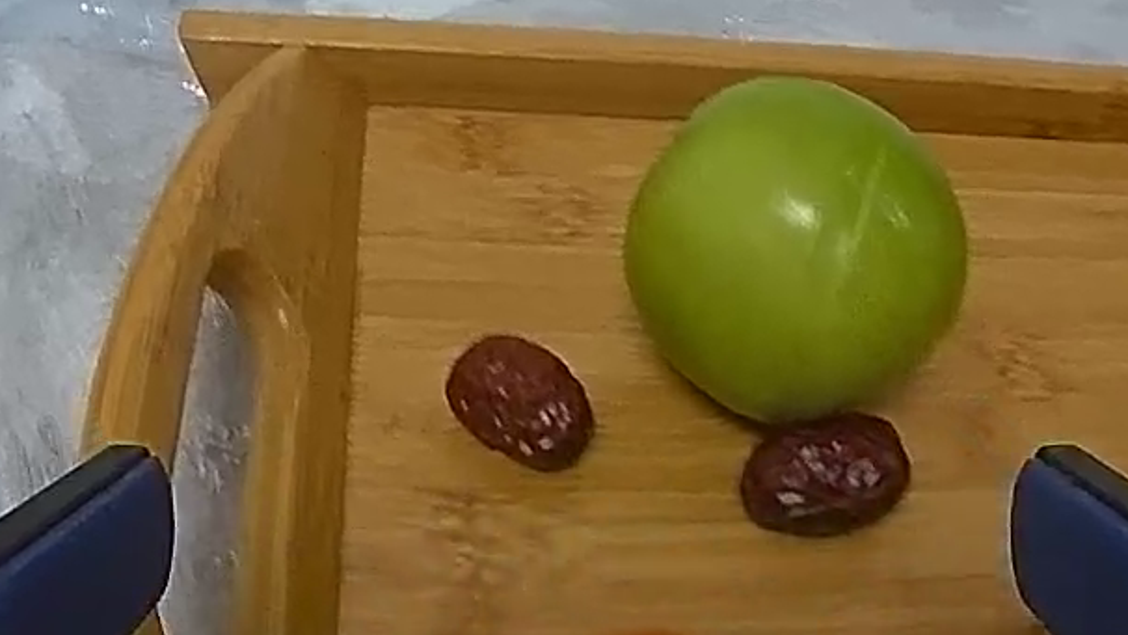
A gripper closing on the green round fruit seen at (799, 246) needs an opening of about 0.06 metres.
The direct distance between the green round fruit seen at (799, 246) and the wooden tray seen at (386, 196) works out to 0.10 metres.
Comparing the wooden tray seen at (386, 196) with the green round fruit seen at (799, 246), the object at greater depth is the wooden tray.
